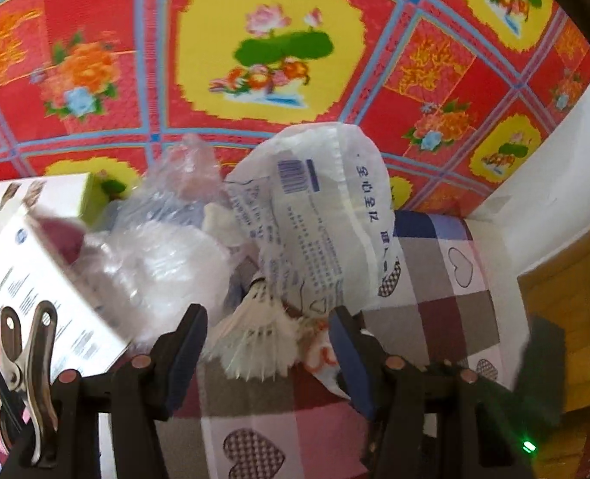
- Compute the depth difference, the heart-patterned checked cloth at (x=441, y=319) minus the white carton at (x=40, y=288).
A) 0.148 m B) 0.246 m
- A
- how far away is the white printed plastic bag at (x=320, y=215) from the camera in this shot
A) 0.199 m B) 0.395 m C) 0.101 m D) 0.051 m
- A
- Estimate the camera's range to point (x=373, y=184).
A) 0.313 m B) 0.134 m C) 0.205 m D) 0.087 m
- C
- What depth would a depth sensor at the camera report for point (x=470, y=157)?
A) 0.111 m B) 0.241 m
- B
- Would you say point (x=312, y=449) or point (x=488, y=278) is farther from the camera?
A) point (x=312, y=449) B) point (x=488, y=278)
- B
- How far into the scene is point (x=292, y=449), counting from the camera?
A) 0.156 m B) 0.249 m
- A
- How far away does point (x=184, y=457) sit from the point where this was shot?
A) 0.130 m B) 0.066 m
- A
